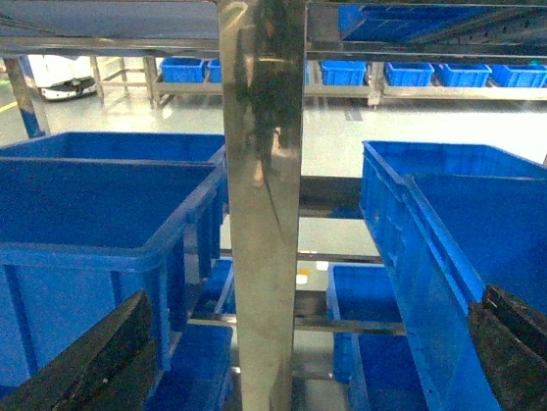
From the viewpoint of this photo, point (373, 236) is 74.7 centimetres away.
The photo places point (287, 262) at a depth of 22.4 centimetres.
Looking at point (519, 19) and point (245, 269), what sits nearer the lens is point (245, 269).
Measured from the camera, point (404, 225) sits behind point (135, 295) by 45.3 centimetres.
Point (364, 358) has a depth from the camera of 85.5 centimetres.
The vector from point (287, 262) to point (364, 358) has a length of 72.5 centimetres.
